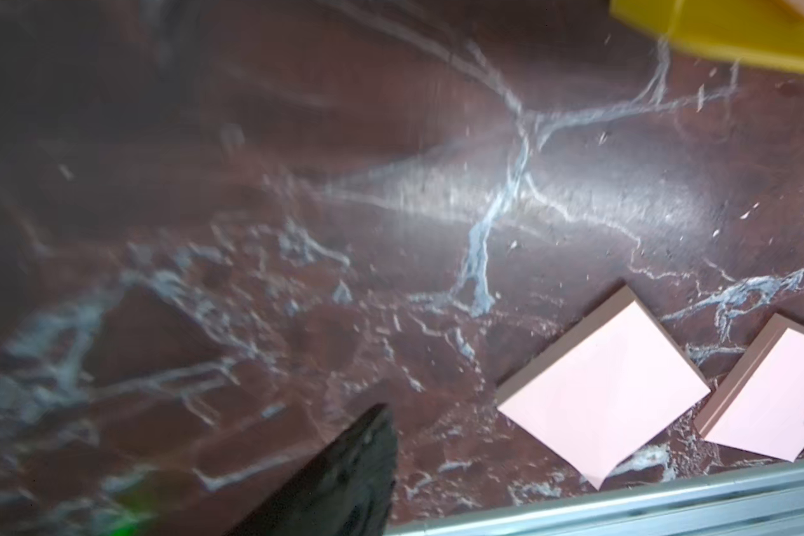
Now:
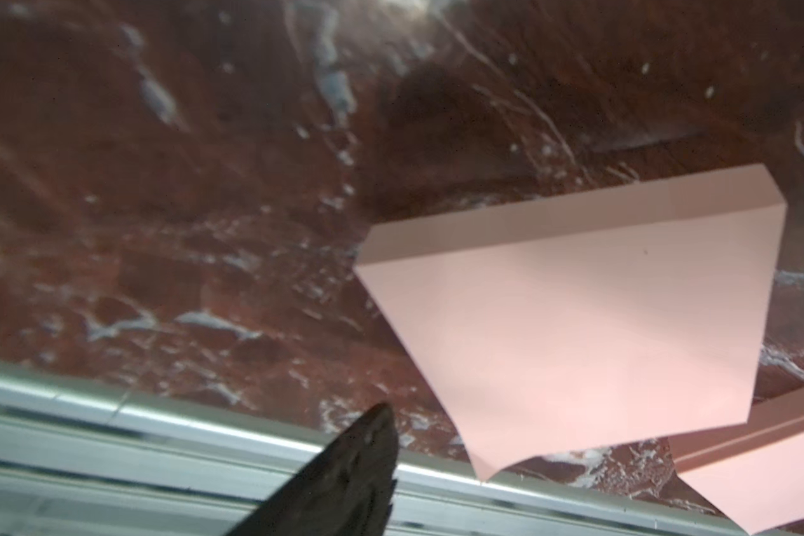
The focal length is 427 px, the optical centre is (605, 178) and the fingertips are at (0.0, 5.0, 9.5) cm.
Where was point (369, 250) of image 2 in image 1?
[498, 400]
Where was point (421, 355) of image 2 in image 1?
[537, 433]
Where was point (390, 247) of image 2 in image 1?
[503, 395]
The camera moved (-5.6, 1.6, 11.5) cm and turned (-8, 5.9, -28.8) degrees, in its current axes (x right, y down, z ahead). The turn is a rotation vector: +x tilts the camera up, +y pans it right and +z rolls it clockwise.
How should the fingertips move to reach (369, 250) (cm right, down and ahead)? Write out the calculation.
Match in image 1: (498, 400)
Lens distortion: small, but non-square pixels can throw off triangulation
Depth by eye ≈ 7.6 cm
Right of the camera = (x − centre x) × depth / focal length = (369 − 605) × 7.6 / 427 = -4.2 cm
Down from the camera = (y − centre y) × depth / focal length = (250 − 178) × 7.6 / 427 = 1.3 cm
Offset = (right, down, depth) − fingertips = (-4.2, 1.3, 7.6) − (0.0, 5.0, 9.5) = (-4.2, -3.7, -1.9) cm
Between the fingers? no
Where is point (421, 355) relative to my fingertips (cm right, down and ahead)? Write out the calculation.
Match in image 1: (537, 433)
Lens distortion: small, but non-square pixels can throw off triangulation
Depth by eye ≈ 8.8 cm
Right of the camera ≈ -3.8 cm
Down from the camera ≈ 3.4 cm
Offset = (right, down, depth) − fingertips = (-3.8, 3.4, 8.8) − (0.0, 5.0, 9.5) = (-3.8, -1.6, -0.7) cm
Between the fingers? maybe
